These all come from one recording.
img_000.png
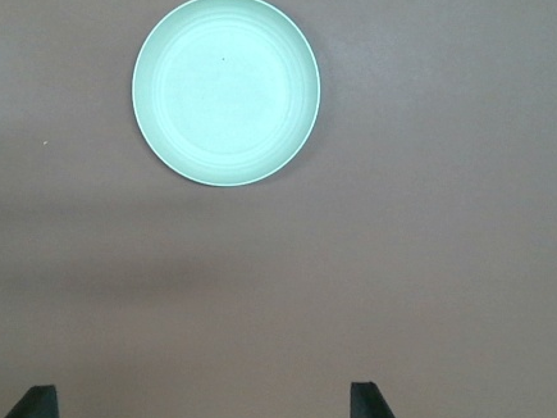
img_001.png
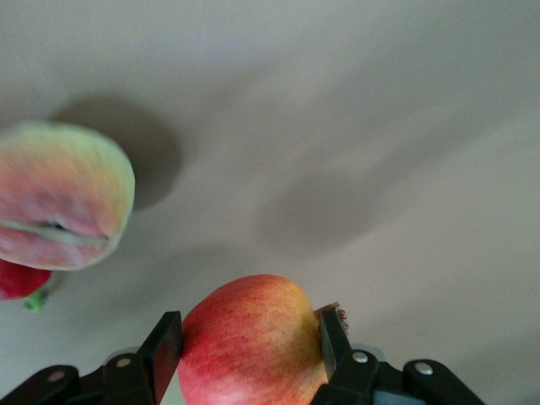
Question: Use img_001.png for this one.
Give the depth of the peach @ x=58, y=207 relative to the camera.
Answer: 15.2 centimeters.

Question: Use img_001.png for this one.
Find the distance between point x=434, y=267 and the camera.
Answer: Point x=434, y=267 sits about 29.2 centimeters away.

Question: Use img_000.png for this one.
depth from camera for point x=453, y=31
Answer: The depth is 61.4 centimeters.

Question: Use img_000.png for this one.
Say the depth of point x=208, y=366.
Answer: Point x=208, y=366 sits about 67.2 centimeters away.

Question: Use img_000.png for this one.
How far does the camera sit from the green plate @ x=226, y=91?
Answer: It's about 60.8 centimeters away.

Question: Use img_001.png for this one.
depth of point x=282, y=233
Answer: Depth: 25.4 centimeters.

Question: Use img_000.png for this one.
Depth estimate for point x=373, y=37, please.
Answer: 61.0 centimeters from the camera.

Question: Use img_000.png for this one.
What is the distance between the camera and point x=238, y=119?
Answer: Somewhere near 61.4 centimeters.

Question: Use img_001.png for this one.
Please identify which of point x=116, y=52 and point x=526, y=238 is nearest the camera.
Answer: Point x=116, y=52 is nearer.

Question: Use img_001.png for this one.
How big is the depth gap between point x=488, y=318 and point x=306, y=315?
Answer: Around 17.9 centimeters, I think.

